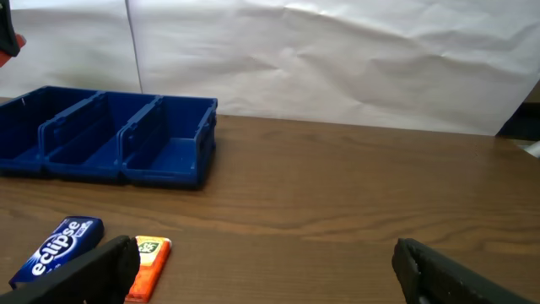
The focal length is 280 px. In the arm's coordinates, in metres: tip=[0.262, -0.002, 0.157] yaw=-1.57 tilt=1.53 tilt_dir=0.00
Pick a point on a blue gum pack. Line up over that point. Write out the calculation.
Blue gum pack: pixel (55, 249)
Spot straight below the gripper: below the picture
Gap right in the picture: about -0.192 m
Gap up in the picture: about 0.100 m
Picture right, in the arm's axes = (cos(yaw), sin(yaw)) = (cos(-1.57), sin(-1.57)) = (0.001, -1.000)
Picture up, in the arm's axes = (-sin(yaw), cos(yaw)) = (1.000, 0.001)
Move = gap right * picture right + gap up * picture up = -0.192 * (0.001, -1.000) + 0.100 * (1.000, 0.001) = (0.100, 0.192) m
Goal = tip + move = (0.262, -0.002) + (0.100, 0.192) = (0.362, 0.190) m
Distance to move = sqrt(0.100^2 + 0.192^2) = 0.216 m
Already lined up (within 0.02 m)? 0.216 >= 0.02, so no
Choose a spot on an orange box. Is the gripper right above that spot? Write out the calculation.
Orange box: pixel (148, 257)
Spot straight below the gripper: below the picture
Gap right in the picture: about -0.108 m
Gap up in the picture: about 0.105 m
Picture right, in the arm's axes = (cos(yaw), sin(yaw)) = (cos(-1.57), sin(-1.57)) = (0.001, -1.000)
Picture up, in the arm's axes = (-sin(yaw), cos(yaw)) = (1.000, 0.001)
Move = gap right * picture right + gap up * picture up = -0.108 * (0.001, -1.000) + 0.105 * (1.000, 0.001) = (0.105, 0.108) m
Goal = tip + move = (0.262, -0.002) + (0.105, 0.108) = (0.367, 0.106) m
Distance to move = sqrt(0.105^2 + 0.108^2) = 0.151 m
Lined up (within 0.02 m)? 0.151 >= 0.02, so no
